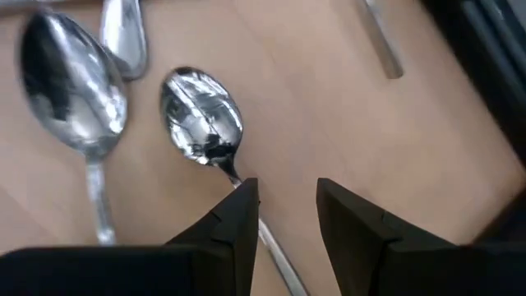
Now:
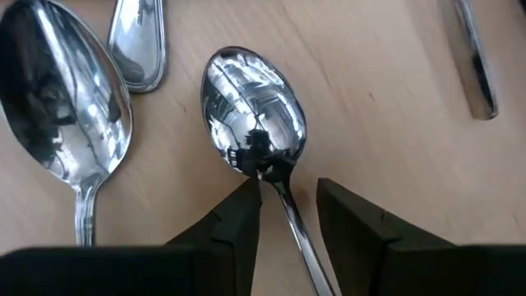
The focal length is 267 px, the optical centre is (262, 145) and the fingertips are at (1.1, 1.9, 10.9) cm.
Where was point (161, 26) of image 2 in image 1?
[140, 28]
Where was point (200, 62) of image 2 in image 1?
[173, 55]
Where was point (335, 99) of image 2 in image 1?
[281, 78]
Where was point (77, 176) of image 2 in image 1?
[87, 147]
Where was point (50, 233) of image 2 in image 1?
[69, 199]
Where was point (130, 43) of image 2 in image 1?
[117, 41]
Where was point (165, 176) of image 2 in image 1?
[154, 146]
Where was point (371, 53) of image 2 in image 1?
[305, 40]
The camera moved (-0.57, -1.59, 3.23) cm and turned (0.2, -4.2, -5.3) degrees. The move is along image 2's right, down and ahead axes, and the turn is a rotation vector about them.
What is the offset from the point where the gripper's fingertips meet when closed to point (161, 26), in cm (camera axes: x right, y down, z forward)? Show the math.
In image 1: (140, 28)
Lens distortion: small
With the camera's turn undone = (140, 28) rotated by (-0.2, 4.2, 5.3) degrees = (174, 23)
Shift in x = 174 - 161 = 13 px
Pixels from centre = 174 - 262 = -88 px
Depth = (focal length * move right - pixels from centre * move ahead) / shift = (267 * (-0.57) - (-88) * 3.23) / 13 = (-152.19 - (-284.24)) / 13 = 132.05 / 13 = 10.2 cm
Right of the camera = (x - centre x) * depth / focal length = (161 - 262) * 10.2 / 267 = -3.9 cm
Down from the camera = (y - centre y) * depth / focal length = (26 - 145) * 10.2 / 267 = -4.5 cm
Offset = (right, down, depth) - fingertips = (-3.9, -4.5, 10.2) - (1.1, 1.9, 10.9) = (-5.0, -6.4, -0.7) cm
Would the fingertips close on that exact spot? no
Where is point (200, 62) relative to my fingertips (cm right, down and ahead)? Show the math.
In image 1: (173, 55)
Lens distortion: small
With the camera's turn undone = (173, 55) rotated by (-0.2, 4.2, 5.3) degrees = (203, 51)
Shift in y = 51 - 62 = -11 px
Pixels from centre = 51 - 145 = -94 px
Depth = (focal length * move down - pixels from centre * move ahead) / shift = (267 * (-1.59) - (-94) * 3.23) / (-11) = (-424.53 - (-303.62)) / (-11) = -120.91 / (-11) = 11.0 cm
Right of the camera = (x - centre x) * depth / focal length = (200 - 262) * 11.0 / 267 = -2.6 cm
Down from the camera = (y - centre y) * depth / focal length = (62 - 145) * 11.0 / 267 = -3.4 cm
Offset = (right, down, depth) - fingertips = (-2.6, -3.4, 11.0) - (1.1, 1.9, 10.9) = (-3.7, -5.3, 0.1) cm
Would the fingertips close on that exact spot? no
